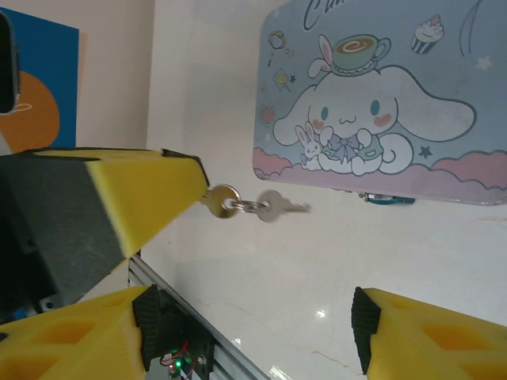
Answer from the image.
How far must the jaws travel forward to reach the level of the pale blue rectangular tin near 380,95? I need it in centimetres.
Around 10.1 cm to go.

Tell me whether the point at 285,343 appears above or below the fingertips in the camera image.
The point at 285,343 appears below the fingertips in the camera image.

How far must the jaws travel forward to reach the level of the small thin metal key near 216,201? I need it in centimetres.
Around 4.3 cm to go.

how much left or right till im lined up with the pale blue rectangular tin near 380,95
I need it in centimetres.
Looks like 6.6 cm right.

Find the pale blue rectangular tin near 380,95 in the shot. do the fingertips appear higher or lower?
The fingertips are lower in the shot.

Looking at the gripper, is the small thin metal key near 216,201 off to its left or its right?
Should be left.

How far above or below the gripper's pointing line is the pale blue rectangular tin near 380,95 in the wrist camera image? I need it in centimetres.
The pale blue rectangular tin near 380,95 is 4.3 cm up.

